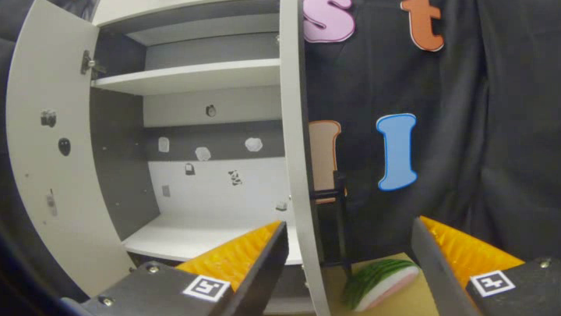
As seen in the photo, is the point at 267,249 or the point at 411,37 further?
the point at 411,37

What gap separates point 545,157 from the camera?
0.515m

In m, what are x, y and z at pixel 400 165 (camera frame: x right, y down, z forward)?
(0.435, 0.039, 0.839)

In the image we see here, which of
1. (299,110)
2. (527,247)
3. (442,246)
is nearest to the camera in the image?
(442,246)

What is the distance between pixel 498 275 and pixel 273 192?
0.761 m

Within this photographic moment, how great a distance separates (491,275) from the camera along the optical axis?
5.9cm

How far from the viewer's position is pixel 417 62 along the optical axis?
75.8 cm

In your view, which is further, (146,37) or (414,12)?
(414,12)

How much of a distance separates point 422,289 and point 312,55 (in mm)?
926

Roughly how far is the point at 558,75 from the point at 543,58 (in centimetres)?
9.9

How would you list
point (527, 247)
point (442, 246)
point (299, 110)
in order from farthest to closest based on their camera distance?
point (527, 247), point (299, 110), point (442, 246)

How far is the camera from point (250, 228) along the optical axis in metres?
0.735

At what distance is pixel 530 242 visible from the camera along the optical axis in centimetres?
57.2

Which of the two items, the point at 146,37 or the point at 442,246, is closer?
the point at 442,246

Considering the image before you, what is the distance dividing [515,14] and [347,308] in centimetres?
138.8

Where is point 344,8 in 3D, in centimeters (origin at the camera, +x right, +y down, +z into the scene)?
(19.9, -59.5, 71.3)

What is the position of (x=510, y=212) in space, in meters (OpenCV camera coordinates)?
(0.891, 0.311, 0.679)

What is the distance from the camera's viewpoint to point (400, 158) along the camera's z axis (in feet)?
2.733

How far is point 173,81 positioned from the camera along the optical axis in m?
0.547

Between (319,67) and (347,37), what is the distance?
0.162m

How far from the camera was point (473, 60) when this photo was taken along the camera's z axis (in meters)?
0.729

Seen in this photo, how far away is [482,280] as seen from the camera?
2.30 inches

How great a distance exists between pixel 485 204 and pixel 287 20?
118.7 cm
